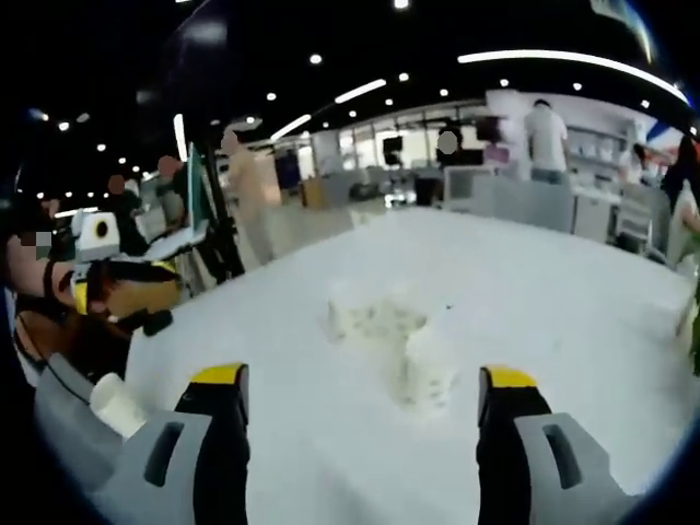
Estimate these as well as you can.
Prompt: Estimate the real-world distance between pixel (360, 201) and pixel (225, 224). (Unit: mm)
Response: 5182

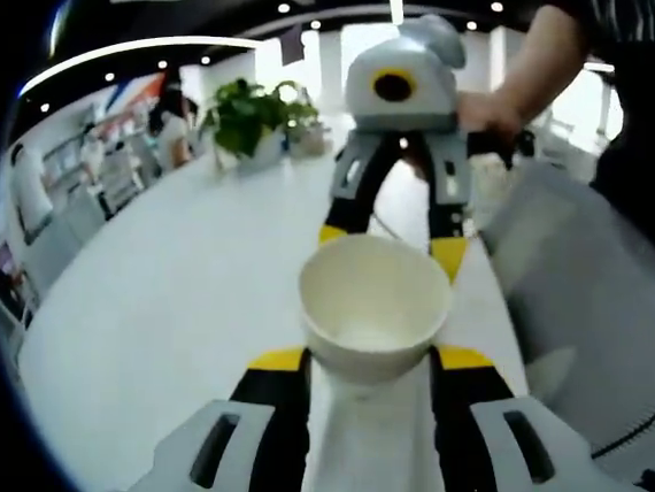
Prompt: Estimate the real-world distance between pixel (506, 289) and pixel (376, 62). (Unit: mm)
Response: 321

